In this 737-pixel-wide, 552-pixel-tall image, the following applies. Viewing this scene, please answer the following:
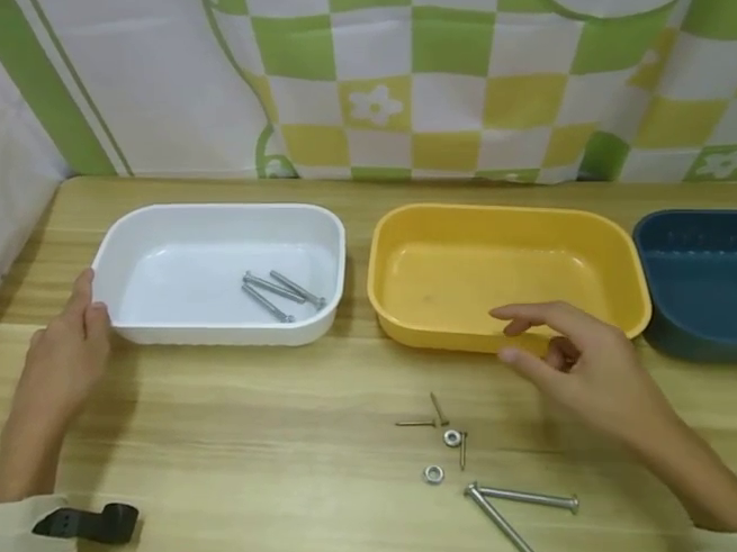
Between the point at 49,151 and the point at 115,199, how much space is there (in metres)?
0.110

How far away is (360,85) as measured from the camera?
0.526 m

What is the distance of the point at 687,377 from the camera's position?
0.505 meters

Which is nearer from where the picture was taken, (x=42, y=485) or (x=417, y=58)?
(x=42, y=485)

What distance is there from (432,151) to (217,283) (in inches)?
11.19

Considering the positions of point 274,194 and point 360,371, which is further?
point 274,194

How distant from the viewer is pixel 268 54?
1.661ft

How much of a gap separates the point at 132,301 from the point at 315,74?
0.323 meters

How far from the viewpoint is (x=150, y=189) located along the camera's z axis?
687 mm

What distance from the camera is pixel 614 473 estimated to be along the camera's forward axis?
46.0 centimetres

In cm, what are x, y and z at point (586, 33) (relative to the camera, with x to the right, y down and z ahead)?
(18.5, -22.9, 46.4)

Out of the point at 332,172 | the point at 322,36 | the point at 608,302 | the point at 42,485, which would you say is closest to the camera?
the point at 42,485

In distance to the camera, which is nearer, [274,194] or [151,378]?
[151,378]

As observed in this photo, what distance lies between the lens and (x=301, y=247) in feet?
1.923

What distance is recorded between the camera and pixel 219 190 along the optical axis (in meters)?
0.682

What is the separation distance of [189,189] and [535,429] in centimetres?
50.4

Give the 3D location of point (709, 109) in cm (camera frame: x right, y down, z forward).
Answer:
(34.1, -18.6, 55.6)

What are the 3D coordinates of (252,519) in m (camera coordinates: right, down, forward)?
(-0.092, 0.215, 0.436)

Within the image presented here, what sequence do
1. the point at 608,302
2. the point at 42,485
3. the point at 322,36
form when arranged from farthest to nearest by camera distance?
the point at 608,302, the point at 322,36, the point at 42,485

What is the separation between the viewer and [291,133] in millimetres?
611

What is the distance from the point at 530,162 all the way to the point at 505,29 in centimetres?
19.1

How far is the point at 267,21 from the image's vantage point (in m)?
0.471

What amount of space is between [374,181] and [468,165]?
0.122 m
